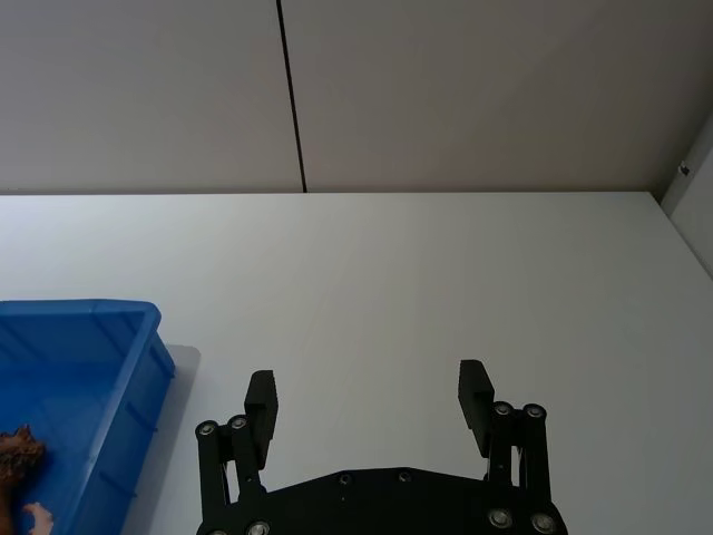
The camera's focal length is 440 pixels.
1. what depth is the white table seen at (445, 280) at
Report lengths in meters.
0.442
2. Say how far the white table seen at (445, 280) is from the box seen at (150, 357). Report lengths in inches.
10.8
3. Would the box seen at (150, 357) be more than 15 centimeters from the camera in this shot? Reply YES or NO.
YES
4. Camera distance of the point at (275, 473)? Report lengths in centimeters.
31.8
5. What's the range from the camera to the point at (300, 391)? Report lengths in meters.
0.363
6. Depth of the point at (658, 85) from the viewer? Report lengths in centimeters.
44.0
